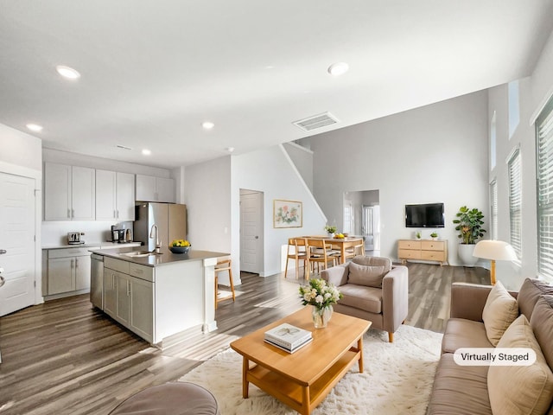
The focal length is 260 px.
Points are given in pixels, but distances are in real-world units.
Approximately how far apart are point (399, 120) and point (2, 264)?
935cm

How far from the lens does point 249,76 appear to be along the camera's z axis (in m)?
2.29

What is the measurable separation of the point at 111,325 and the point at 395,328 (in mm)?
3346

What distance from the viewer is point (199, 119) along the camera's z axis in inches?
130

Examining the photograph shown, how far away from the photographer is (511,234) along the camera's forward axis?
365 cm

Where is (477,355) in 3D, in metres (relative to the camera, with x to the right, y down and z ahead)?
(1.30, 0.96, 1.69)

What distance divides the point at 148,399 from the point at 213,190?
4.42 metres

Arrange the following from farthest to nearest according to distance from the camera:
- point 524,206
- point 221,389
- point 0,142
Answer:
point 0,142 > point 524,206 > point 221,389

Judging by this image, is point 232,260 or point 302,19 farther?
point 232,260

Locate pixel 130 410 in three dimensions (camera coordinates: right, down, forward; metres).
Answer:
(-0.69, 0.96, 1.24)

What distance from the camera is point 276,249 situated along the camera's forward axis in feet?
20.4

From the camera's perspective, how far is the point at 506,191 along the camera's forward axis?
3975 mm

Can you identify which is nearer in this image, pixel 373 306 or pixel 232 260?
pixel 373 306

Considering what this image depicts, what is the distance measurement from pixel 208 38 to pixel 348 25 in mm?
934

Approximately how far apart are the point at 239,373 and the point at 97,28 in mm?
2723

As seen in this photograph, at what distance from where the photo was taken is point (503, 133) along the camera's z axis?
4.08 metres

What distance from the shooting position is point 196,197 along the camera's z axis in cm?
586

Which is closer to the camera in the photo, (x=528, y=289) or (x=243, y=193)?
(x=528, y=289)

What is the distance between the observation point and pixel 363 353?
237cm

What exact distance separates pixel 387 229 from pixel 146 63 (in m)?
7.63

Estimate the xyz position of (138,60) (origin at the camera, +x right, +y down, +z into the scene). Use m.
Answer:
(-1.07, -1.14, 2.03)

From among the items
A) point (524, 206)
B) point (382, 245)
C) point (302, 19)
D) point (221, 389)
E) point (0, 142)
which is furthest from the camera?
point (382, 245)

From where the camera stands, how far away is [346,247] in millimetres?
5492
